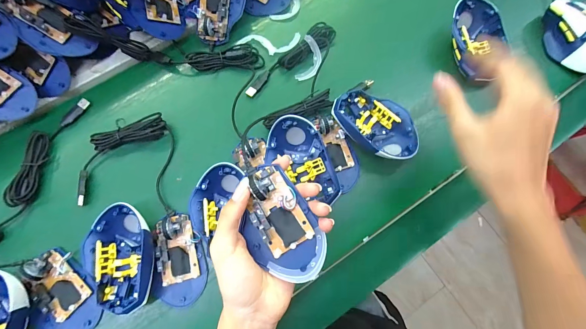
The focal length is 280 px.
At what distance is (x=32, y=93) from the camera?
37.3 centimetres

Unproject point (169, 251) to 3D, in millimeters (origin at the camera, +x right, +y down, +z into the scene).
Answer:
(-153, 108, 344)

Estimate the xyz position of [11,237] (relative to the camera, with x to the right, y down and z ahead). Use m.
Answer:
(-0.355, 0.092, 0.351)

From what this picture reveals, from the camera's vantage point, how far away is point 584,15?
39.9 centimetres

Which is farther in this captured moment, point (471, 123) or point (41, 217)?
point (41, 217)

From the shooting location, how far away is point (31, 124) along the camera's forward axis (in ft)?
1.252

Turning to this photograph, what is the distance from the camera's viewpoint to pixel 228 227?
240mm

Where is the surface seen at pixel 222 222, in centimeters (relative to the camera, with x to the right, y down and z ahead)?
(-6.1, 5.0, 24.2)

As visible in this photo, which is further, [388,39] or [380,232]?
[388,39]

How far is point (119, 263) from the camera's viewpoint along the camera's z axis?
33.0 centimetres

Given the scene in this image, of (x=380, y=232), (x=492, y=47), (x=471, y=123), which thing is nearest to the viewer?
(x=471, y=123)

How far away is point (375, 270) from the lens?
34.5cm

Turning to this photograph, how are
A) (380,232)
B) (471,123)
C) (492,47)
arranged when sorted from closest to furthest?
(471,123), (380,232), (492,47)

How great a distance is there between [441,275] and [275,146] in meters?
0.990

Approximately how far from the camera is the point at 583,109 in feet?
1.269

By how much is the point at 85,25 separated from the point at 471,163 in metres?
0.477

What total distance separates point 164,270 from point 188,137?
17.6 centimetres

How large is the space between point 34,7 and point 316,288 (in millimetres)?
505

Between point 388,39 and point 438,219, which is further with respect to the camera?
point 388,39

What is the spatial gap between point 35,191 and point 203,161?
8.62 inches

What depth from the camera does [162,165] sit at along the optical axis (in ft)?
1.246

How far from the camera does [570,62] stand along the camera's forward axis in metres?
0.412

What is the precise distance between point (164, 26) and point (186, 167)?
21.0cm
